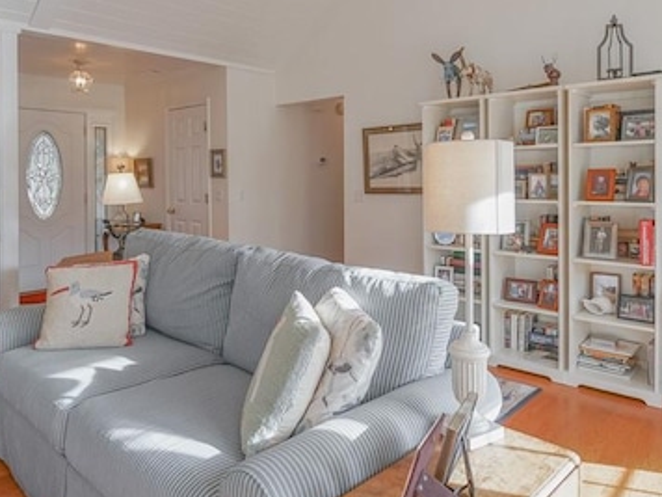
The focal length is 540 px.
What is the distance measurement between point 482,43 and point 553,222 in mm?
1446

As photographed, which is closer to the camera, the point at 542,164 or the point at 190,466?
the point at 190,466

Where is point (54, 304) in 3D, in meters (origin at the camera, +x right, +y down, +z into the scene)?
(-1.22, 0.24, 2.37)

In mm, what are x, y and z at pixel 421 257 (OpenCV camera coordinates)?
(739, 61, 4583)

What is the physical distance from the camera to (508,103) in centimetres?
379

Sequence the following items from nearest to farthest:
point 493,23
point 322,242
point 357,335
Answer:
point 357,335, point 493,23, point 322,242

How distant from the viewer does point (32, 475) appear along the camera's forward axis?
2.10m

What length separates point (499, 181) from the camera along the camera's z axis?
1689 mm

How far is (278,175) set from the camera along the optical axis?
18.6 feet

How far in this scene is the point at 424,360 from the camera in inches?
68.9

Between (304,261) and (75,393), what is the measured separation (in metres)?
0.94

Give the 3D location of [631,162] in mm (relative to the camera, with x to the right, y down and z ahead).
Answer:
(1822, -533, 3374)

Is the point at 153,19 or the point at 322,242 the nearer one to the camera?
the point at 153,19

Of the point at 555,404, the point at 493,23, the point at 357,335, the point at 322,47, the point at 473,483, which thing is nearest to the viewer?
the point at 473,483

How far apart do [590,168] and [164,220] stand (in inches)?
173

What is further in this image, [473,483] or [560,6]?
[560,6]

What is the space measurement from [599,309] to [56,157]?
5.45 m

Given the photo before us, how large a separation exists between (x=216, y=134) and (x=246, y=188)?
609mm

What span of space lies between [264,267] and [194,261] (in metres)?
0.48

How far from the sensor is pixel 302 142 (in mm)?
5911

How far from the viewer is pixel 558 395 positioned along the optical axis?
332cm

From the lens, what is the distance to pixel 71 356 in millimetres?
2239

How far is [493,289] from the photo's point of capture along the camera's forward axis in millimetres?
3831
